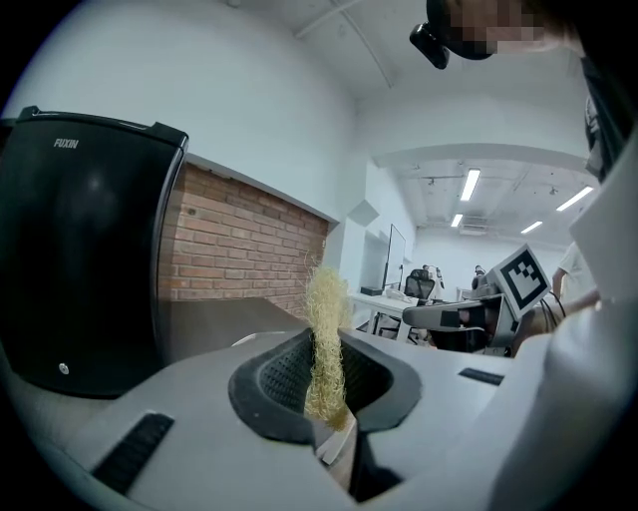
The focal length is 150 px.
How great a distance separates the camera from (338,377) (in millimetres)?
83

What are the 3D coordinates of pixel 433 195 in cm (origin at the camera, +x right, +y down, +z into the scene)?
(291.2, -153.5, 322.9)

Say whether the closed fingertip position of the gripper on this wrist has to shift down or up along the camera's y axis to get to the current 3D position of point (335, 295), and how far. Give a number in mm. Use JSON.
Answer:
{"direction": "up", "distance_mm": 26}

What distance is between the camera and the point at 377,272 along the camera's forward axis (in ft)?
7.218

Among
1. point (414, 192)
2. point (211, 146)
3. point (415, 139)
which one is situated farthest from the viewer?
point (414, 192)

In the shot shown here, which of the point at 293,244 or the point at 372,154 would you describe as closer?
the point at 293,244

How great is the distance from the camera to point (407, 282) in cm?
244.2

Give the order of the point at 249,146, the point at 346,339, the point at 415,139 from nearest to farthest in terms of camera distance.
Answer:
the point at 346,339 < the point at 249,146 < the point at 415,139

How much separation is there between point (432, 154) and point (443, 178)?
218.6cm

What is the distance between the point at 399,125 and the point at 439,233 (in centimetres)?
475.0

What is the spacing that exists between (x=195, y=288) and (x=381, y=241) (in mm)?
2296

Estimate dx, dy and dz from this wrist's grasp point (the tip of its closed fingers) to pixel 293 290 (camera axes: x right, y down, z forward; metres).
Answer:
(-0.224, 0.239, 1.057)

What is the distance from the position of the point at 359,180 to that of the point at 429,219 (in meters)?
4.815

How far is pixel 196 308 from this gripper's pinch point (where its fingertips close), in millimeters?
753

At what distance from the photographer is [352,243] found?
56.63 inches

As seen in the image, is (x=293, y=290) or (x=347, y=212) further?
(x=347, y=212)

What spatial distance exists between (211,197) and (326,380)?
2.973 ft

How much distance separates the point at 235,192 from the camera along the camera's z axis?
76.1cm

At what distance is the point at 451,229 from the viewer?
4221mm

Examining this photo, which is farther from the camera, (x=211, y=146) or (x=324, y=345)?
(x=211, y=146)

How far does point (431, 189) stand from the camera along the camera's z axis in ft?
9.863

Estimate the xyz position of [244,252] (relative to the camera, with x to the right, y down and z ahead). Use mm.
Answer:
(-455, -13, 845)

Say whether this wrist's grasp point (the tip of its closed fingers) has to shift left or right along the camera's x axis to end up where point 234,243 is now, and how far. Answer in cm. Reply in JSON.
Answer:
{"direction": "left", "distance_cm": 50.1}

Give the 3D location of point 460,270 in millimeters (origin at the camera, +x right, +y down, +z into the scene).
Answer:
(4575, 552, 3893)

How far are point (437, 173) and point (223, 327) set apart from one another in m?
3.866

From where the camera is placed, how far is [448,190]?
9.290 feet

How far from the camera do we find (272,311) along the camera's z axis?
0.743 meters
